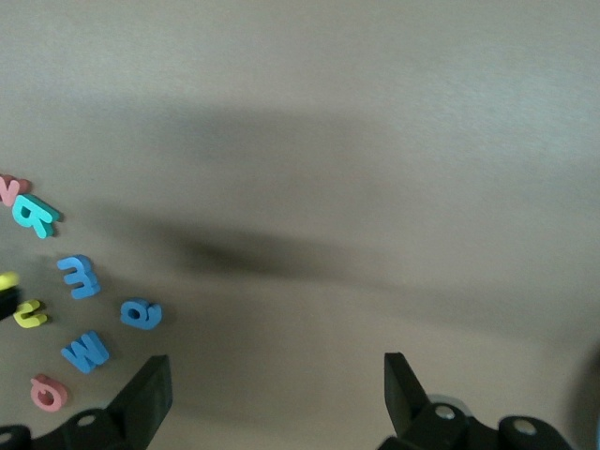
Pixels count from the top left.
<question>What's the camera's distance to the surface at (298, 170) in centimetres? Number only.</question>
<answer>25.4</answer>
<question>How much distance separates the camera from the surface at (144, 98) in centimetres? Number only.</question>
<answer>25.8</answer>
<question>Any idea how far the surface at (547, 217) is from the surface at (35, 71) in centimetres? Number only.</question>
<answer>37.7</answer>
